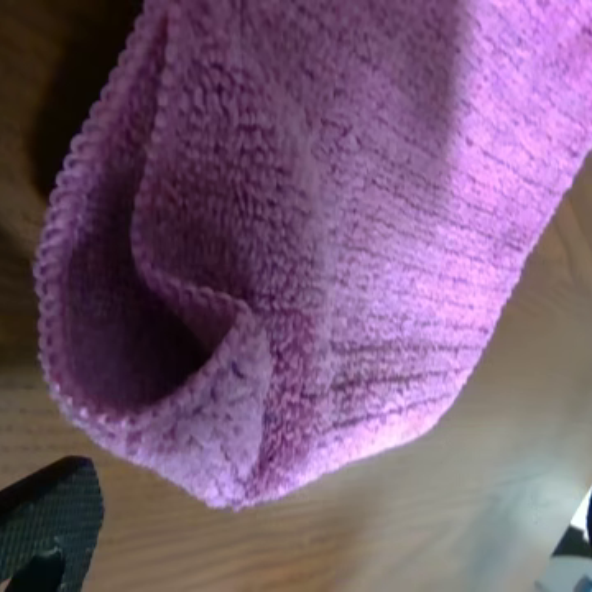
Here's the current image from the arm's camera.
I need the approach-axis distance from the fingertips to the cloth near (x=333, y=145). 3.6cm
